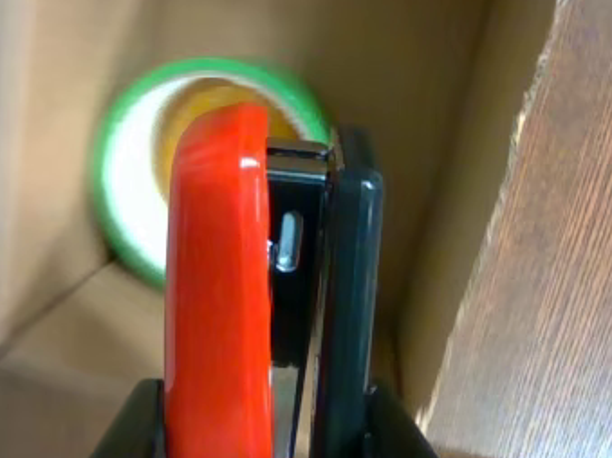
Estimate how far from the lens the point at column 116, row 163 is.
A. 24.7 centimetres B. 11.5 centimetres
A
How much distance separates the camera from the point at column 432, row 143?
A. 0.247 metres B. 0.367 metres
A
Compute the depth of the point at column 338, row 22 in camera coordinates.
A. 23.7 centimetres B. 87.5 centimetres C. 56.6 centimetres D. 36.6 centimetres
A
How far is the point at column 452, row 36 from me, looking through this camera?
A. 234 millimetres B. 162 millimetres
A
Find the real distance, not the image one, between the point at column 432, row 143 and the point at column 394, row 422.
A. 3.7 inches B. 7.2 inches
B
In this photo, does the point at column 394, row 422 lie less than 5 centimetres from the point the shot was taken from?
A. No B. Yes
A
